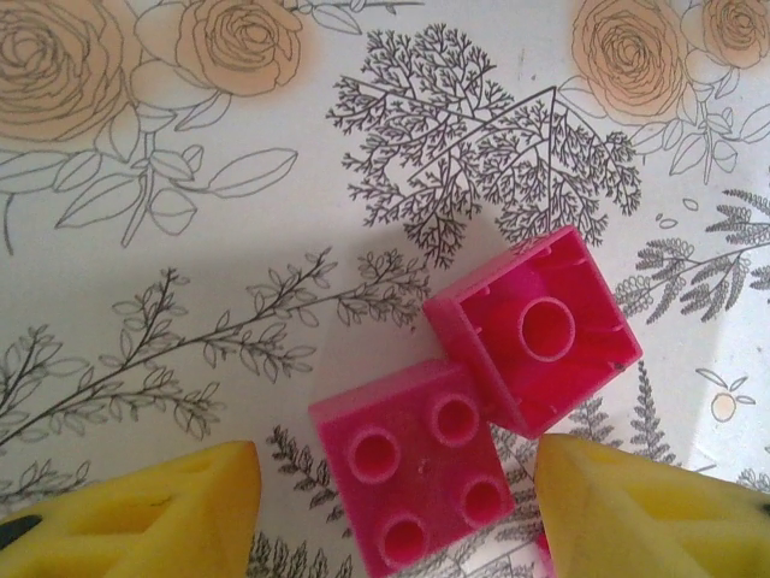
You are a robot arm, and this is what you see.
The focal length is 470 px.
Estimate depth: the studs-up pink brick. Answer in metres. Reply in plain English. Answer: Roughly 0.085 m from the viewpoint.
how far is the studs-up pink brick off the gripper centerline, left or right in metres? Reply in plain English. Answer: Around 0.003 m to the right.
